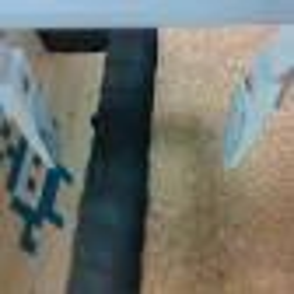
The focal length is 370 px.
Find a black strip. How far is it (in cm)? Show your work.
Pixel: (113, 176)
Edge pixels: (92, 159), (144, 163)
Size in the image = √((144 − 92)² + (163 − 159)²) = 52 px
Actual size ≈ 2.4 cm
Depth = focal length × actual size / size in the image = 370 × 2.4 / 52 = 17.1 cm
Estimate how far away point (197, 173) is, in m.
0.323
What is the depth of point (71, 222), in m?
0.261
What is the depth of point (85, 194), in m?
0.162
